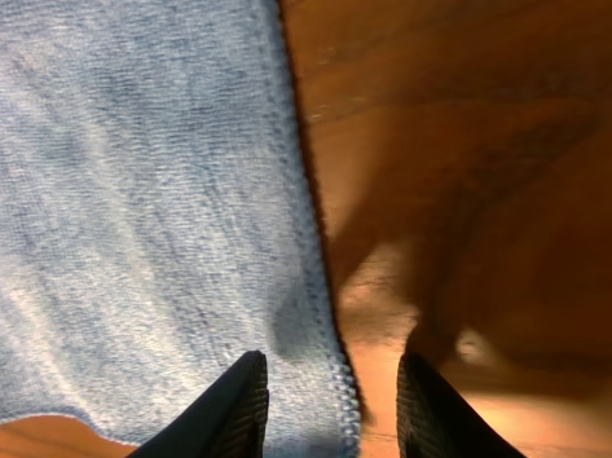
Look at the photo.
> What move do the gripper fingers need, in their own frame, to reach the cloth located at column 122, row 252?
A) right 5.5 centimetres; up 2.1 centimetres; forward 2.4 centimetres B) right 5.5 centimetres; down 2.1 centimetres; forward 2.4 centimetres C) left 5.5 centimetres; up 2.1 centimetres; forward 2.4 centimetres D) left 5.5 centimetres; down 2.1 centimetres; forward 2.4 centimetres
C) left 5.5 centimetres; up 2.1 centimetres; forward 2.4 centimetres
